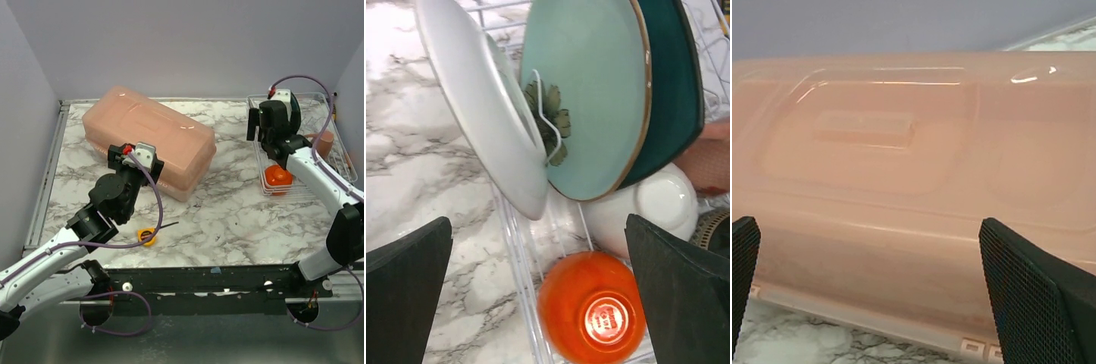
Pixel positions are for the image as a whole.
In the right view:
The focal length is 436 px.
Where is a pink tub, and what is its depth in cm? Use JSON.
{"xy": [905, 168], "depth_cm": 30.2}
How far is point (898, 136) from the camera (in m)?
0.319
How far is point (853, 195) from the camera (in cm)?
29.9
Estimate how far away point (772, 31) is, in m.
0.615
